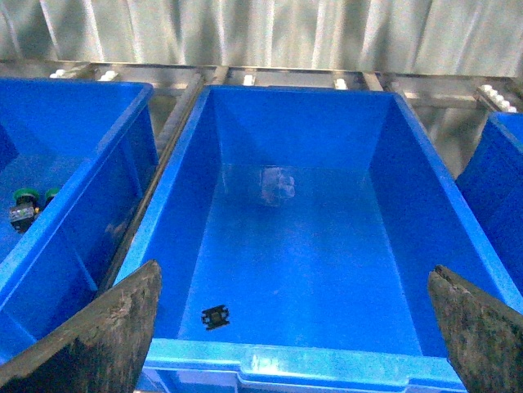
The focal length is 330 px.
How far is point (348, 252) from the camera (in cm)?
52.6
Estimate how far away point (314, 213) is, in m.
0.596
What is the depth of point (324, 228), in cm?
56.6
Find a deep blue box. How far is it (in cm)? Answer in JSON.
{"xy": [307, 208], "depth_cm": 60.6}
